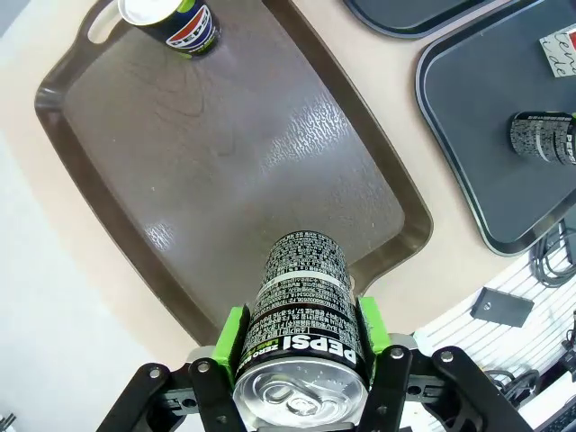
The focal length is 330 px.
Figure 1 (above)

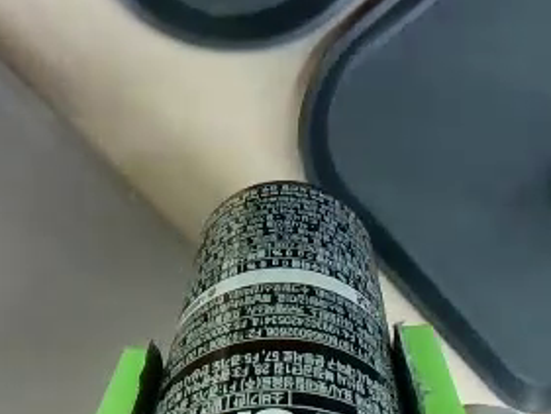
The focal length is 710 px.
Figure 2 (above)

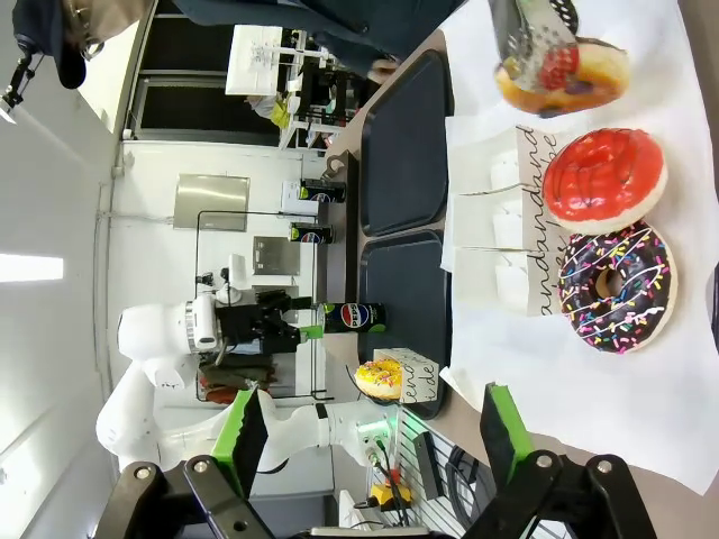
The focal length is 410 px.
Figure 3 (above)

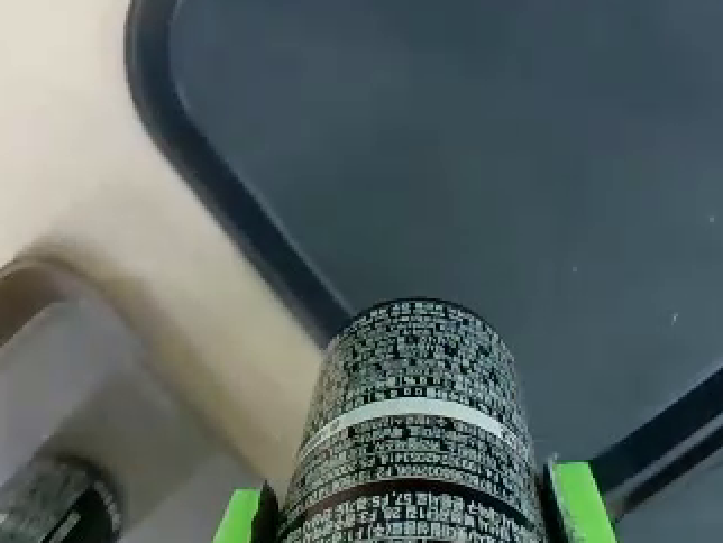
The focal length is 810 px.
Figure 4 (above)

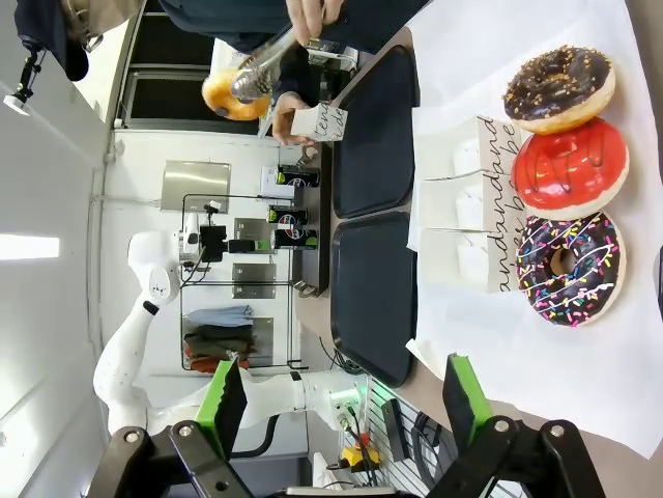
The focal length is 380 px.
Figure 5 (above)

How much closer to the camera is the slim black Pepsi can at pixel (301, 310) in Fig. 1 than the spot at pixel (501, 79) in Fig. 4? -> 15.7 cm
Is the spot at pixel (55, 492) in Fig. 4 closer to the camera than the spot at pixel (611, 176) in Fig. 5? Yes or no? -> No
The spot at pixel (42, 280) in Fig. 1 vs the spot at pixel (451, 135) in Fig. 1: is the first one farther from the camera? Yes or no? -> Yes
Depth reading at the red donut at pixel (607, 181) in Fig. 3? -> About 20.3 cm
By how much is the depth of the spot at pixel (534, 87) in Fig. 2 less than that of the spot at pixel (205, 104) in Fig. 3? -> 313.6 cm
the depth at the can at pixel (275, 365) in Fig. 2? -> About 12.2 cm
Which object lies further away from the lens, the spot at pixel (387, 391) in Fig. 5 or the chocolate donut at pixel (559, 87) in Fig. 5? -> The spot at pixel (387, 391) in Fig. 5
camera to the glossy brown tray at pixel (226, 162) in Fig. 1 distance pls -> About 31.5 cm
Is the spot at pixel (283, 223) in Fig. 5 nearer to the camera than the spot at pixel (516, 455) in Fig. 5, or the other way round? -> The spot at pixel (516, 455) in Fig. 5
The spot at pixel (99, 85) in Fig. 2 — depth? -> About 29.1 cm
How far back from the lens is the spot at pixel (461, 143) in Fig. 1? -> About 30.5 cm
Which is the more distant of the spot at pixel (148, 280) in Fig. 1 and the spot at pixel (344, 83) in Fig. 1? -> The spot at pixel (148, 280) in Fig. 1
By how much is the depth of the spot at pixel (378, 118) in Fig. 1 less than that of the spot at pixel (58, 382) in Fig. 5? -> 209.3 cm
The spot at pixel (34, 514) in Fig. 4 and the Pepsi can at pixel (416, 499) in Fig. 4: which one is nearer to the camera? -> The Pepsi can at pixel (416, 499) in Fig. 4
